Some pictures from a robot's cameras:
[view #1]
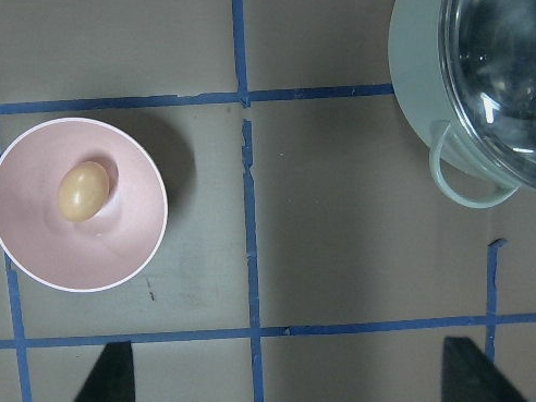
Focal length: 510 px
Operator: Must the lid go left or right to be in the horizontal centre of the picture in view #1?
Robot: Left
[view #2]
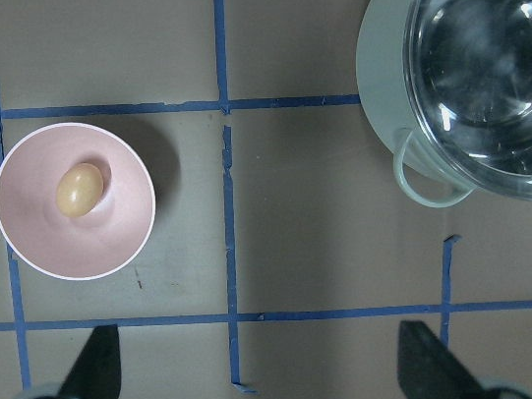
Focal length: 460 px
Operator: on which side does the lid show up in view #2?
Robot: Right
